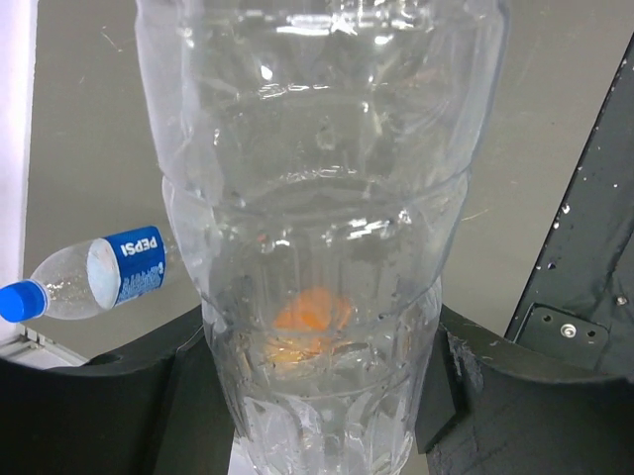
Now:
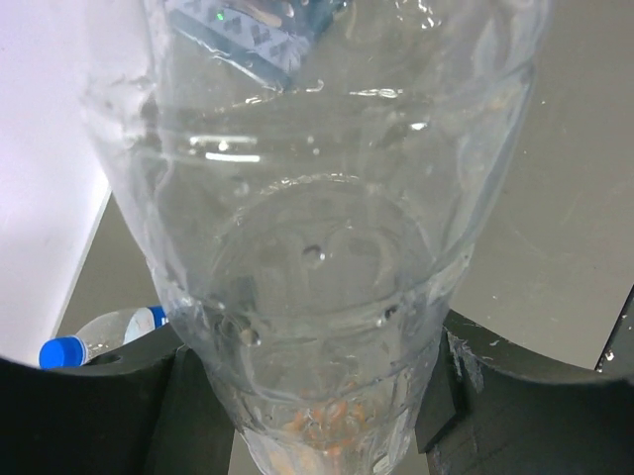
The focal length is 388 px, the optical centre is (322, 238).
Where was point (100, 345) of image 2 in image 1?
[61, 284]
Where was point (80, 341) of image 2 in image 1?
[38, 285]
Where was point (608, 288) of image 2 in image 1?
[565, 142]
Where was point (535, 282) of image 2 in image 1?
[495, 148]
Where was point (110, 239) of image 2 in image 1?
[47, 174]
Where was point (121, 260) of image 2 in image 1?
[66, 194]
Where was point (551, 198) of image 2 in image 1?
[508, 54]
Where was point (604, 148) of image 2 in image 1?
out of view
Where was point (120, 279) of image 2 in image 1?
[71, 214]
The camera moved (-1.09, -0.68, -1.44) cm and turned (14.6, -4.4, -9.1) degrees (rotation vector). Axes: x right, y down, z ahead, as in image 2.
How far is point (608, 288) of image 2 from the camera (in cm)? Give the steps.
In image 1: (565, 142)
Lens distortion: small
With the camera's turn undone = (565, 142) rotated by (-14.6, 4.4, 9.1) degrees = (609, 283)
Disparity in y = 283 - 288 = -5 px, too small to triangulate
Depth by eye ≈ 35.7 cm
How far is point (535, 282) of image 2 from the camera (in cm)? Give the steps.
In image 1: (495, 148)
Lens distortion: small
With the camera's turn undone = (495, 148) rotated by (-14.6, 4.4, 9.1) degrees = (533, 278)
Disparity in y = 278 - 282 = -4 px, too small to triangulate
Depth by eye ≈ 38.2 cm
